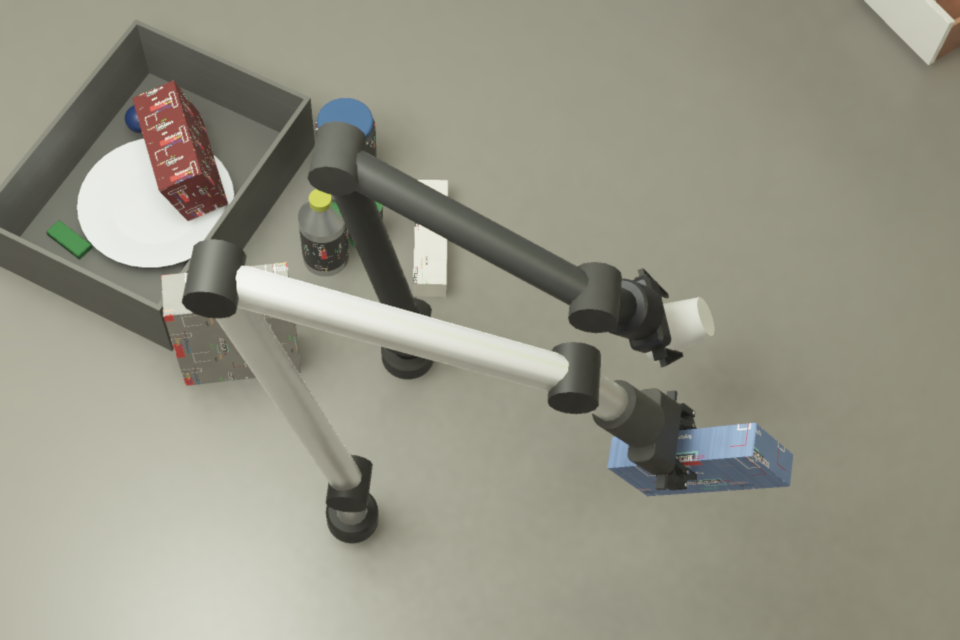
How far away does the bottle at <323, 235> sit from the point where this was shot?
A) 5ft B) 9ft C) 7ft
C

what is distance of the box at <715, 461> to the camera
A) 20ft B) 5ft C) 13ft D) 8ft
B

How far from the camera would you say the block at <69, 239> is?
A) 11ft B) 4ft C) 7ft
C

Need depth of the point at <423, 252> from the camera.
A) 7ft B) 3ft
A

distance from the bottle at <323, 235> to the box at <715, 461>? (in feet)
2ft

